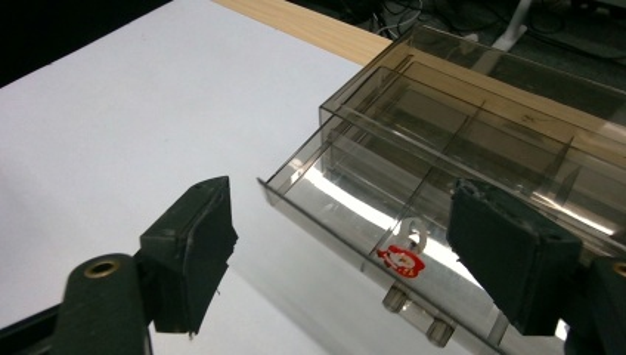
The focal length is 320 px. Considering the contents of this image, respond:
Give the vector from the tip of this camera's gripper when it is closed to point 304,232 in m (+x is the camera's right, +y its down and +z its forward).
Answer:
(-0.015, 0.042, 0.165)

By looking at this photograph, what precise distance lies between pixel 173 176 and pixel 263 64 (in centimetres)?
19.0

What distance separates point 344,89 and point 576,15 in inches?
70.75

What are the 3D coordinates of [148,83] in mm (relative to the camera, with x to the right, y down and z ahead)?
(-209, -119, 407)

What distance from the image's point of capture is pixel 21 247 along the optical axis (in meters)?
0.284

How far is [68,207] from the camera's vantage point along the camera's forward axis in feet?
1.004

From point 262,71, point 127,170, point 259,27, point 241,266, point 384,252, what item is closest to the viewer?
point 384,252

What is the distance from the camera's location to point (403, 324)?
23.2cm

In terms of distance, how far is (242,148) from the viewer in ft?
1.104

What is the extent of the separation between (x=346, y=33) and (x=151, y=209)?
0.358 metres

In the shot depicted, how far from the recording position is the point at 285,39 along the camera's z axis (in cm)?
44.6

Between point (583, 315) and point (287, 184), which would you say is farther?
point (287, 184)

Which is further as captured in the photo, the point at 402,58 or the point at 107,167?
the point at 107,167

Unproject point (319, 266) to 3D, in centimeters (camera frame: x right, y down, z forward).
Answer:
(0.6, 7.3, 26.0)

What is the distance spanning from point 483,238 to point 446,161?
4.52 inches

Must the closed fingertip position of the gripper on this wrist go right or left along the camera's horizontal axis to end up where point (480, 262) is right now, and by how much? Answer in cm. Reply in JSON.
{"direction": "right", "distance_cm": 3.5}

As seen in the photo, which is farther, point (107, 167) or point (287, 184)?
point (107, 167)

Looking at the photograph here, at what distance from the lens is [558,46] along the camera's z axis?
4.319 feet

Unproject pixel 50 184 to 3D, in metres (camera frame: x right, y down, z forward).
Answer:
(-0.266, 0.007, 0.323)

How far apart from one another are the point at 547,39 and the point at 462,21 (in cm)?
35.5

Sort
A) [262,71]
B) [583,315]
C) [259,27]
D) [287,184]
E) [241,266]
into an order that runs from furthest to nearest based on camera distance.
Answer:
[259,27] → [262,71] → [241,266] → [287,184] → [583,315]

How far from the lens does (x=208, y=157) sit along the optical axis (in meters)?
0.332

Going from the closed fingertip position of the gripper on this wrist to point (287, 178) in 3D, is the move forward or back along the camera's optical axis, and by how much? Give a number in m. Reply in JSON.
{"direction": "forward", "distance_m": 0.098}

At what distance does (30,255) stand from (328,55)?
379 millimetres

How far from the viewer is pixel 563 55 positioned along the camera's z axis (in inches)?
50.68

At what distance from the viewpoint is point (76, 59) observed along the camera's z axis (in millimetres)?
447

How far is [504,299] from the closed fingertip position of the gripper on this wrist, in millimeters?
57
